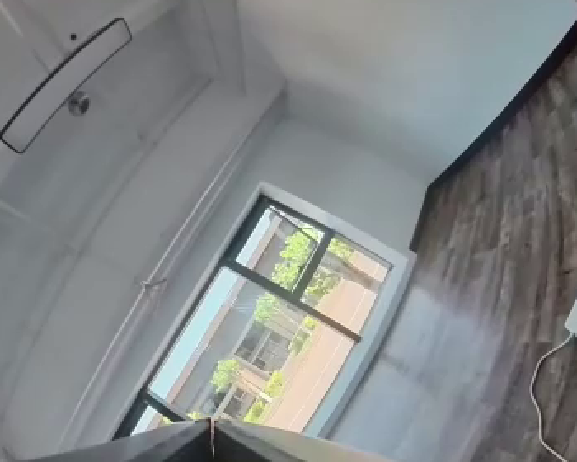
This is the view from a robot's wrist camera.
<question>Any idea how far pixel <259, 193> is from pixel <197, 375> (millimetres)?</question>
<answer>2012 mm.</answer>
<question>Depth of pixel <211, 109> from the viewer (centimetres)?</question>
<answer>277 cm.</answer>
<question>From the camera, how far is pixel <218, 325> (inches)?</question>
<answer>88 in.</answer>
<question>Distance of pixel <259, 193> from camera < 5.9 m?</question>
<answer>Yes.</answer>
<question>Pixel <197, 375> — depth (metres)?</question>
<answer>2.02 m.</answer>
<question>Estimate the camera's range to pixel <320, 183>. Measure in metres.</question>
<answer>2.61 m.</answer>
